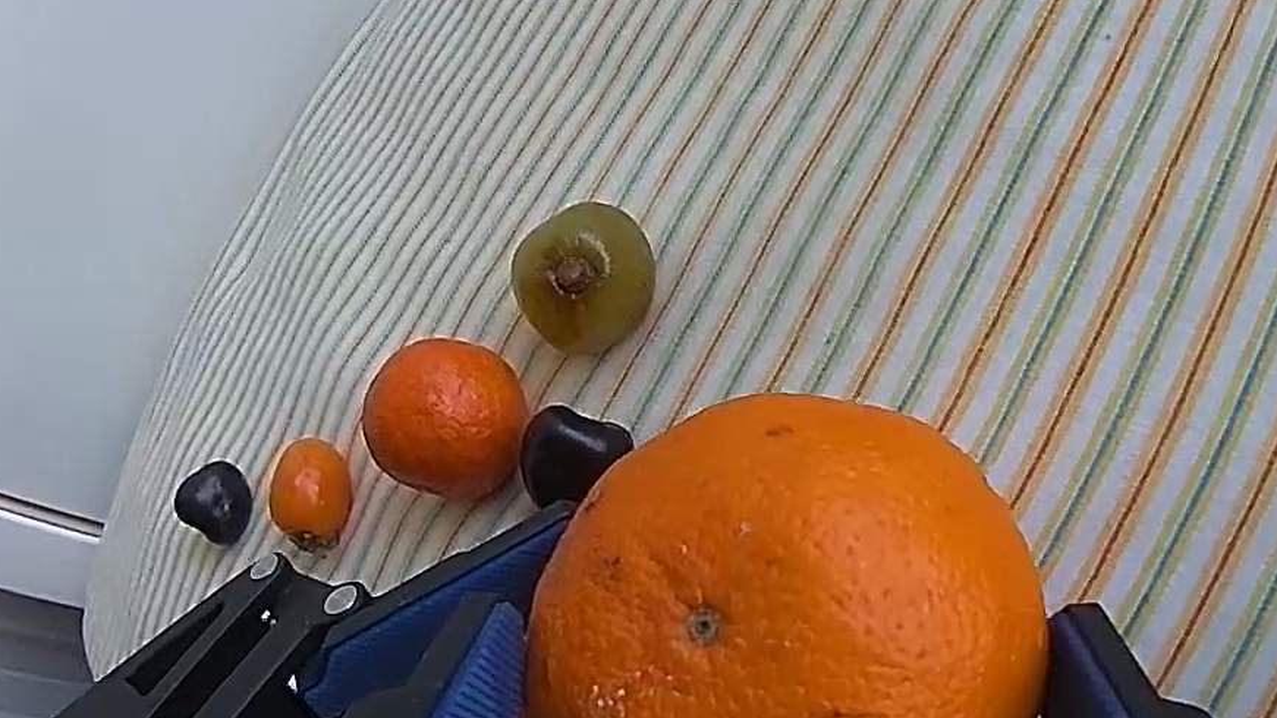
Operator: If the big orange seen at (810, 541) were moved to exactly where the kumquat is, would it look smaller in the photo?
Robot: yes
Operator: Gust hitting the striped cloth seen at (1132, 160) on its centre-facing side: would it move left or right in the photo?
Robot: right
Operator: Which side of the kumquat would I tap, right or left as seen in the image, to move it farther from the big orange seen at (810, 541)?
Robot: right
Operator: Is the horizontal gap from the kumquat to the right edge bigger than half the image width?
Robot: yes
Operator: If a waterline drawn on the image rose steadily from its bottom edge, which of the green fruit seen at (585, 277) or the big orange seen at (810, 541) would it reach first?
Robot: the big orange
